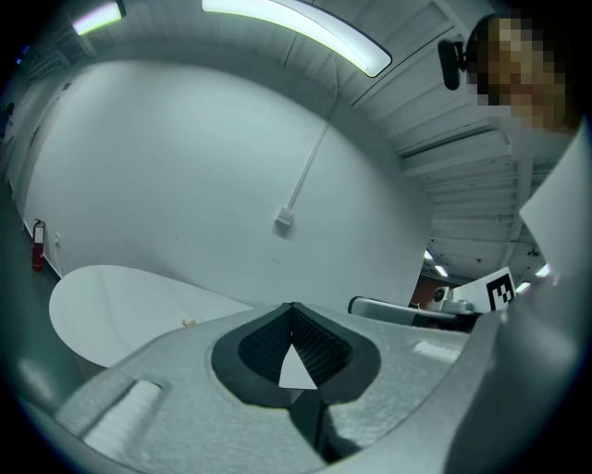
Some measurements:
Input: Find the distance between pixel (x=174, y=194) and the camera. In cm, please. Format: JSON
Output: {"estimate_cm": 64.3}
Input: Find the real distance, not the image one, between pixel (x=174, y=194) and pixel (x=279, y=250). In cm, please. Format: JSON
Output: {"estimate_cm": 72.0}
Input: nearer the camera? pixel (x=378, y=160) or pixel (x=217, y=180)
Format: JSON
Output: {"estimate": "pixel (x=217, y=180)"}
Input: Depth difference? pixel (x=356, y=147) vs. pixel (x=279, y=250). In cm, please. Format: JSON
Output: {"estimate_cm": 19.6}
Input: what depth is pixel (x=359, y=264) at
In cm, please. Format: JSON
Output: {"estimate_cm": 109.4}
